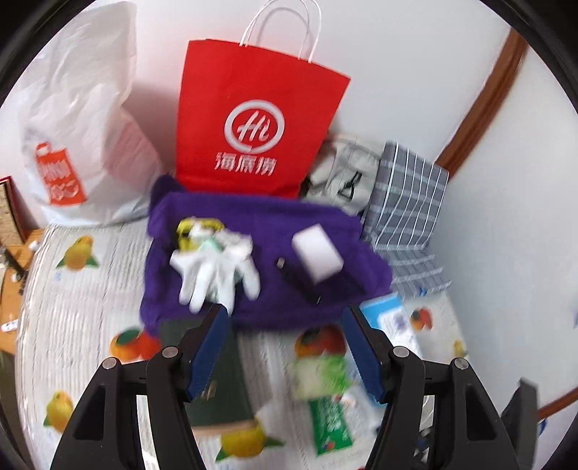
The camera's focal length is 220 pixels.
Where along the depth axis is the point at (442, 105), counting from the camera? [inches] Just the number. 15.4
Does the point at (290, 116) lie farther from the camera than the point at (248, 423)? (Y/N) Y
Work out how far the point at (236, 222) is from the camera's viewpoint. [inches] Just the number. 14.3
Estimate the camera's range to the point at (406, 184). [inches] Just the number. 14.8
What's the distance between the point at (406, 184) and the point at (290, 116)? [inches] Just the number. 10.2
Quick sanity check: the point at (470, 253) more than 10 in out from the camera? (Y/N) Y
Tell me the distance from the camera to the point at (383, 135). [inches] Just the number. 18.4
